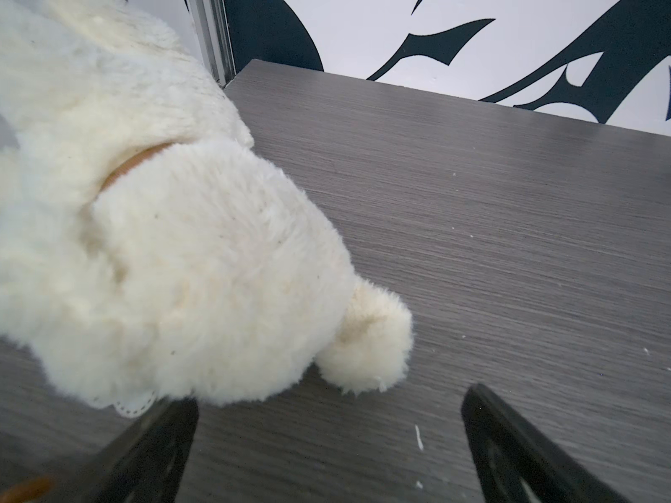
| the surface at <159, 255> depth | 8.1 centimetres |
| the surface at <502, 290> vs the surface at <509, 471> nearer | The surface at <509, 471> |
| nearer the camera, the surface at <509, 299> or the surface at <396, 206> | The surface at <509, 299> |
| distant one of the surface at <585, 391>, the surface at <102, 295> | The surface at <585, 391> |
| dist the surface at <159, 255> to the surface at <585, 391> | 23.0 centimetres |
